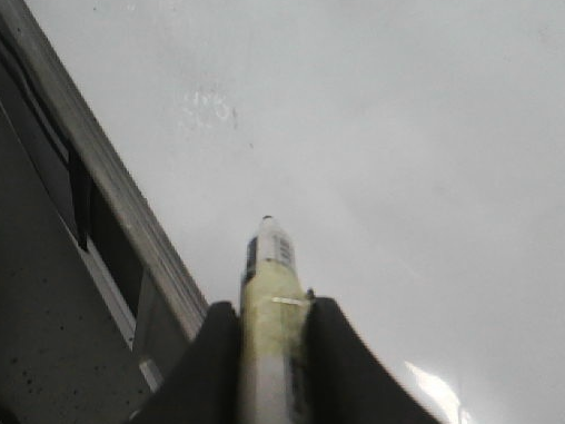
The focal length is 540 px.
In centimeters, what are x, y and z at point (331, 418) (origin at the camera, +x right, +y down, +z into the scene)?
(0.7, 2.9, 7.9)

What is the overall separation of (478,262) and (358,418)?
18.5cm

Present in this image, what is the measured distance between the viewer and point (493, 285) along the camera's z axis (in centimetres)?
23.8

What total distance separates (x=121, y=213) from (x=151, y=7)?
0.122 metres

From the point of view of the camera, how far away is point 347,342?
94 mm

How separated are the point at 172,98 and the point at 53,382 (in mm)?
905

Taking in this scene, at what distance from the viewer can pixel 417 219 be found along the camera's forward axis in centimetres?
25.1

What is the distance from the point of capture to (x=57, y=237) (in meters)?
1.178

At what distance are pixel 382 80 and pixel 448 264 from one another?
92 millimetres

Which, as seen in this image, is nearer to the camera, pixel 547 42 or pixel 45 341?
pixel 547 42

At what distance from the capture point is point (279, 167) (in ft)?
0.914

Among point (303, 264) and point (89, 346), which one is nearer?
point (303, 264)

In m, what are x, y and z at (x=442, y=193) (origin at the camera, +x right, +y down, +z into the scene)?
(0.072, -0.009, 0.249)

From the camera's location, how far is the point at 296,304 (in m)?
0.119

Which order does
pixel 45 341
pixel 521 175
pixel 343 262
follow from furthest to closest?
pixel 45 341 → pixel 343 262 → pixel 521 175

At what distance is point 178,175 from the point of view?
0.300m

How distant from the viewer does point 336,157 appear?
0.880 feet

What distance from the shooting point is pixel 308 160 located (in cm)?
27.3

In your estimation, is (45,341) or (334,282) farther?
(45,341)

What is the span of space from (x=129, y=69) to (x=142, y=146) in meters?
0.048

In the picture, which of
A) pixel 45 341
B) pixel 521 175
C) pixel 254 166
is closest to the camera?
pixel 521 175

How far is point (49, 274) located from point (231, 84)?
38.52 inches

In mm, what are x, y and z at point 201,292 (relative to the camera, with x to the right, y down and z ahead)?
(-43, 42, 289)
